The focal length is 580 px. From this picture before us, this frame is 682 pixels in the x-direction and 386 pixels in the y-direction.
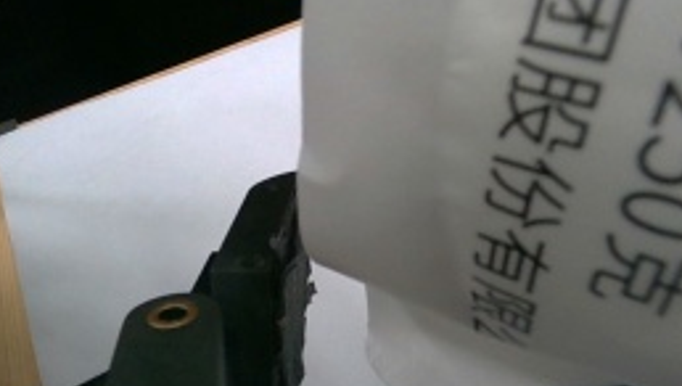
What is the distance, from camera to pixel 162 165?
320 millimetres

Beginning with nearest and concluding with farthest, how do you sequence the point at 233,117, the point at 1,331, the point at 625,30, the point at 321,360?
1. the point at 625,30
2. the point at 321,360
3. the point at 1,331
4. the point at 233,117

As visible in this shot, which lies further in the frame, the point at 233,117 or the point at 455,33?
the point at 233,117

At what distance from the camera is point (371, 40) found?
0.184ft

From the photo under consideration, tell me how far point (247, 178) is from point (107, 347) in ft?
0.350

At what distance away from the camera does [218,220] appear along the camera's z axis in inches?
10.91

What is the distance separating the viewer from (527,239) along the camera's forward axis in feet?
0.180

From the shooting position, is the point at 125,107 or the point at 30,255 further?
the point at 125,107

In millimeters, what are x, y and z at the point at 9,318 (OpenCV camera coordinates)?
(-148, 56, 261)

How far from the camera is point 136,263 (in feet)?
0.865

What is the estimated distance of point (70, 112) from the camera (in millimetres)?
382

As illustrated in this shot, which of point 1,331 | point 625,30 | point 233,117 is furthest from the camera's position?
point 233,117

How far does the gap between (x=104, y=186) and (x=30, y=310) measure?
0.082 m

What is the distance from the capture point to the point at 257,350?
0.266 feet

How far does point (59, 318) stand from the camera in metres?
0.246

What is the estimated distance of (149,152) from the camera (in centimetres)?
33.3

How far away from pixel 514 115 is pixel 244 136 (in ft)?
0.946

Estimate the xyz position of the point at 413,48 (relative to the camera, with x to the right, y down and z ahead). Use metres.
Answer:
(0.007, -0.014, 0.054)

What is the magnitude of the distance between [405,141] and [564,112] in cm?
1.6

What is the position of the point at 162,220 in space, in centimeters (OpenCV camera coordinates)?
(-8.7, 1.3, 28.4)

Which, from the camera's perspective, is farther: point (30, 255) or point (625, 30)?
point (30, 255)

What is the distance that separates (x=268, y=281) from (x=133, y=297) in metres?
0.188
